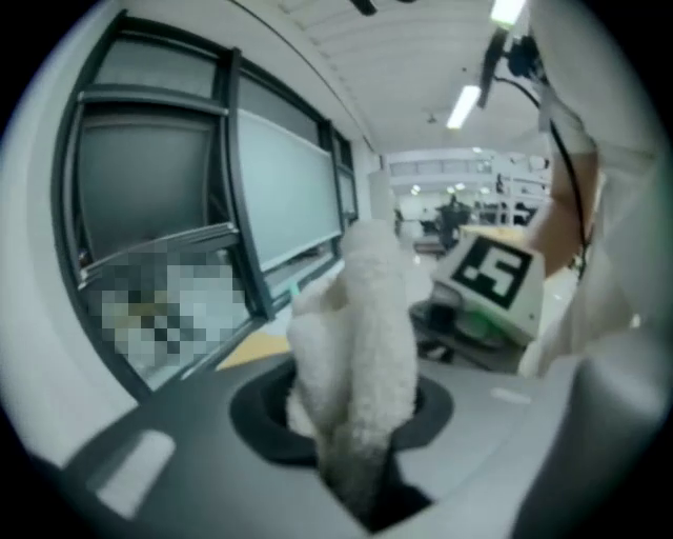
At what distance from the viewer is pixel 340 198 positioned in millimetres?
1982

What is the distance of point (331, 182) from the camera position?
1.86m

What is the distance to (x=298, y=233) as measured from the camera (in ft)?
4.54

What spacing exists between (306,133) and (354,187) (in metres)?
1.09

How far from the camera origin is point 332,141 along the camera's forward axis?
67.47 inches

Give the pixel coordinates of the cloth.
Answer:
[362,326]

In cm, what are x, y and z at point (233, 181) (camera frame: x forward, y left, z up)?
(76.2, 61.6, 51.2)

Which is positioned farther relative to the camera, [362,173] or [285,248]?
[362,173]

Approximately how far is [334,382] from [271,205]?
1.26m

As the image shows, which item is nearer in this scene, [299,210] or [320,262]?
[299,210]

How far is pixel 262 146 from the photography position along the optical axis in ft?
3.08

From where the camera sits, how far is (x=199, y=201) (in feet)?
2.54

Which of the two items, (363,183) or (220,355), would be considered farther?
(363,183)

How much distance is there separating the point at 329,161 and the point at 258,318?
1933 mm

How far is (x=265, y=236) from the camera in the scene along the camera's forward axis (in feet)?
3.49

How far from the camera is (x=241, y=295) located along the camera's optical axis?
1.04 m

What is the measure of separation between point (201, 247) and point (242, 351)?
0.59 m

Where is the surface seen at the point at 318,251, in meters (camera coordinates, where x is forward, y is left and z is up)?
(1.943, 0.261, 0.220)
